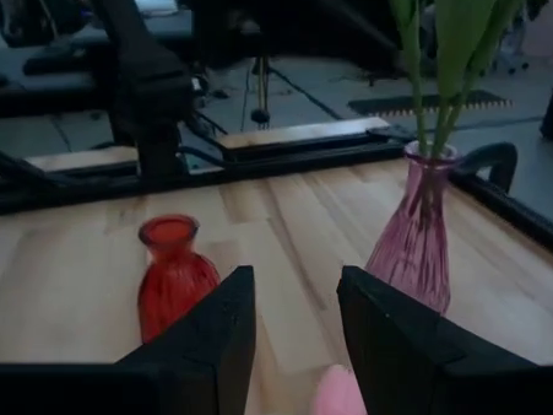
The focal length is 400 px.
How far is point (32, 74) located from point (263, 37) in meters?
0.795

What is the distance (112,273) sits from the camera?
37.4 cm

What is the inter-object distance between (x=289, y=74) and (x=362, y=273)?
468.4 centimetres

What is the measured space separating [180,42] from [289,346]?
0.655 meters

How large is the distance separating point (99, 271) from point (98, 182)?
162mm

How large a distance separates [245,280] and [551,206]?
93.61 inches

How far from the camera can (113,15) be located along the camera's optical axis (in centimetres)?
44.5

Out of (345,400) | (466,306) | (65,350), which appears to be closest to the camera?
(345,400)

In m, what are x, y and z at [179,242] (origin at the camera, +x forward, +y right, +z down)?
(0.240, -0.059, 0.021)

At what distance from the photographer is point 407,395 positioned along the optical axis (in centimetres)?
6.8

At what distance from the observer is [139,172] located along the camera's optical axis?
523mm

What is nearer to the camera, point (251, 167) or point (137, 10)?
point (137, 10)

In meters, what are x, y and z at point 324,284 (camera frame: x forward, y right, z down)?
(0.359, 0.043, 0.069)

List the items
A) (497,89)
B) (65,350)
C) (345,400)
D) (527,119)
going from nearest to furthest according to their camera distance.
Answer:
(345,400) < (65,350) < (527,119) < (497,89)

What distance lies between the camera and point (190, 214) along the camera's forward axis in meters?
0.468

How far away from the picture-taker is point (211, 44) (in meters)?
0.237

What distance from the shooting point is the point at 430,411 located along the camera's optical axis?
0.200ft

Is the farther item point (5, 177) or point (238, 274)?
point (5, 177)

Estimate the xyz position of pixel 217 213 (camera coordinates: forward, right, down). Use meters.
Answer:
(0.467, -0.070, 0.007)

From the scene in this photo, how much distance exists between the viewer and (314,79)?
14.322ft

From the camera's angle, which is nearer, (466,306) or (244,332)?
(244,332)

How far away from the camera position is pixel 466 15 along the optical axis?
184 millimetres

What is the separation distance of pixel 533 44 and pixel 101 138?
519.8 cm
